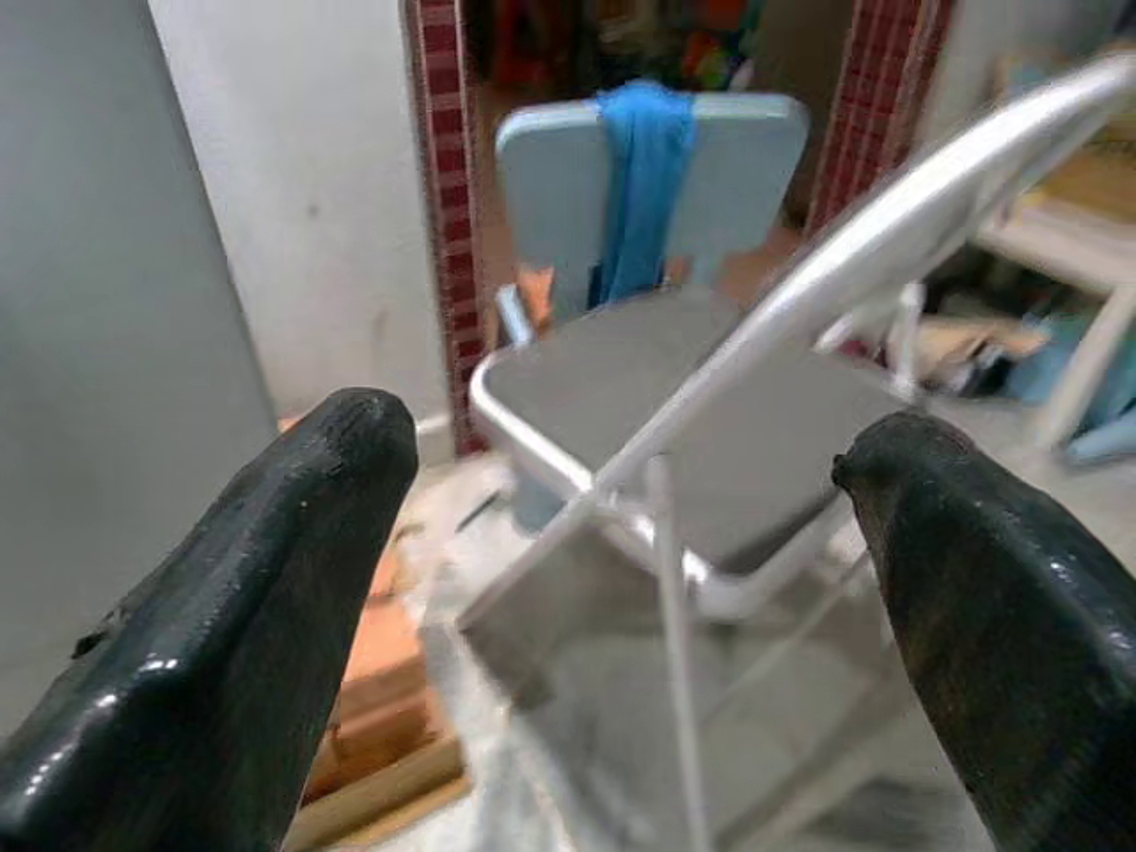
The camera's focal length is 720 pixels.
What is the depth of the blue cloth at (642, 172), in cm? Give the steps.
Physical size ~ 24.8 cm
Opposite edges: (639, 293), (645, 80)
Size in the image = sqrt((645 - 639)**2 + (293 - 80)**2) = 213 px
Depth = focal length * physical size / size in the image = 720 * 24.8 / 213 = 83.8 cm
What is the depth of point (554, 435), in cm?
69.7
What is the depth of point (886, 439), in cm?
9.3
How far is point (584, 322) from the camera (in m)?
0.863
